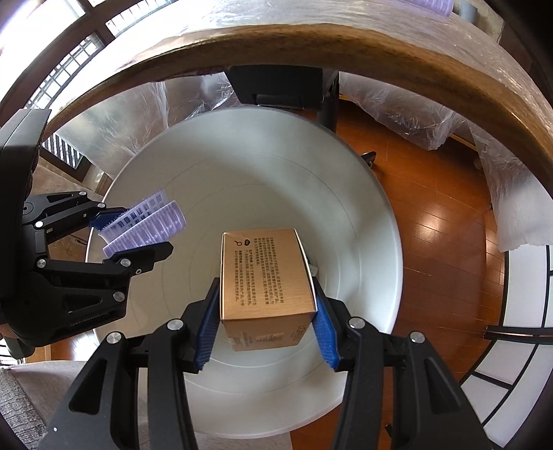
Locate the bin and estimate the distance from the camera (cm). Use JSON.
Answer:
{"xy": [263, 163], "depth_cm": 20.8}

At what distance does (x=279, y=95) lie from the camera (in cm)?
14.5

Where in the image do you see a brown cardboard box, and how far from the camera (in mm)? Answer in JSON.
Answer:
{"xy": [266, 273], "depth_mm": 105}

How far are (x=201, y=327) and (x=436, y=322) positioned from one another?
1.049 m

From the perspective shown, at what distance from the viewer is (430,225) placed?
0.782m

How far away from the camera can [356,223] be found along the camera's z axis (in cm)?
15.8

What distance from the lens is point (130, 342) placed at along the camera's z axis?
0.067m

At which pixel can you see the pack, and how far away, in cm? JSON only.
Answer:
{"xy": [145, 225], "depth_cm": 13.6}

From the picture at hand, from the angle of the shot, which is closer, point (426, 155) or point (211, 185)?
point (211, 185)

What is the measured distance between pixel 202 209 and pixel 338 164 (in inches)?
6.80

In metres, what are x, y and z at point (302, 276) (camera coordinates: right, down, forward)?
(0.018, 0.022, 0.105)

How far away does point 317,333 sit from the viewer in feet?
0.297

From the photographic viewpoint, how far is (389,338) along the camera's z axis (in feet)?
0.231

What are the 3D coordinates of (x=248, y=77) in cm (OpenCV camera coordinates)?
(-1.5, -12.1, 13.2)

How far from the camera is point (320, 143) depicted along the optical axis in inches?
5.89

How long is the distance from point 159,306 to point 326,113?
575 millimetres

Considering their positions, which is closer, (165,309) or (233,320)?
(233,320)

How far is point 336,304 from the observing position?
0.300ft

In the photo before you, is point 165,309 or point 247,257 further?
point 165,309

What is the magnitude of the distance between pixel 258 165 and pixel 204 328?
0.571 feet
